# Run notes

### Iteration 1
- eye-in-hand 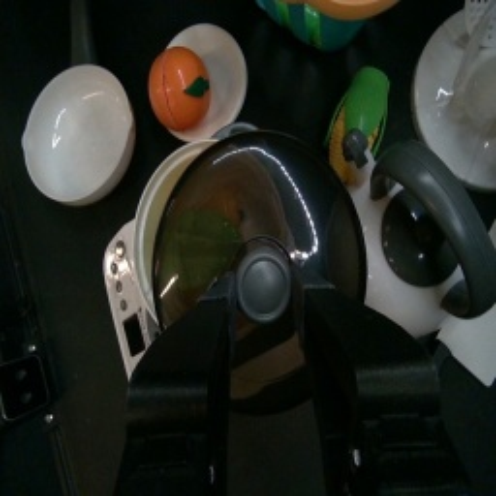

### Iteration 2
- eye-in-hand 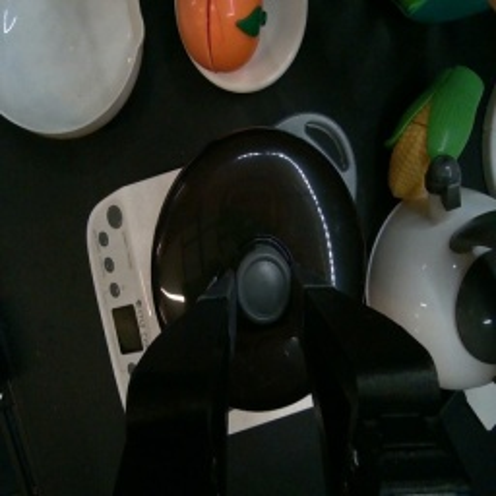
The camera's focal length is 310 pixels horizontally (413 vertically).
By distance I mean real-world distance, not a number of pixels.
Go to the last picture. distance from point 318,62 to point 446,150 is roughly 10.2 centimeters
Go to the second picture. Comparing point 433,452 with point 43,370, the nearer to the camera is point 433,452.
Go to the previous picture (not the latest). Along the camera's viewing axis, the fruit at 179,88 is 25.5 centimeters out.
